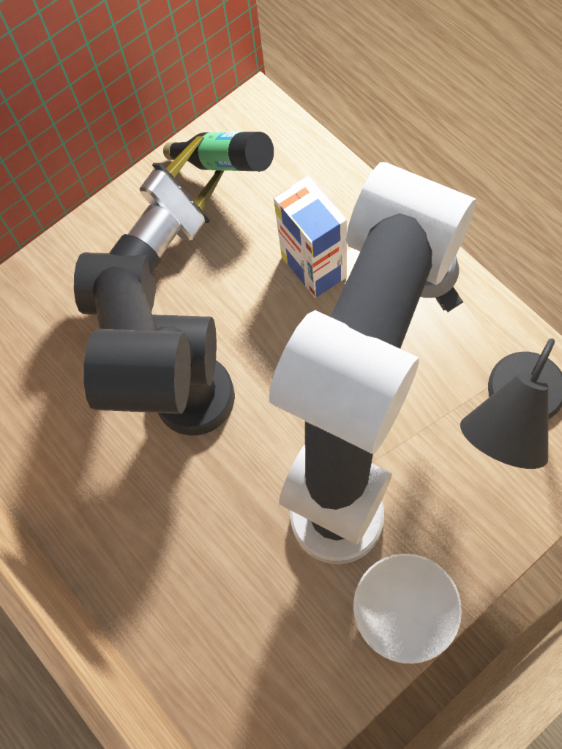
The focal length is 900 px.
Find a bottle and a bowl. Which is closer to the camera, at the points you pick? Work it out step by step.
Bottle: pixel (227, 151), depth: about 138.8 cm
Bowl: pixel (407, 608), depth: about 125.2 cm
Comparison: 125.2 < 138.8
Answer: bowl
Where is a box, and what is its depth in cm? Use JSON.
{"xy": [312, 236], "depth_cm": 128.7}
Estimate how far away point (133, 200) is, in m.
1.543
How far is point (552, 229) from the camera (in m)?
2.246
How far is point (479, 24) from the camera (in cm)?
250.4
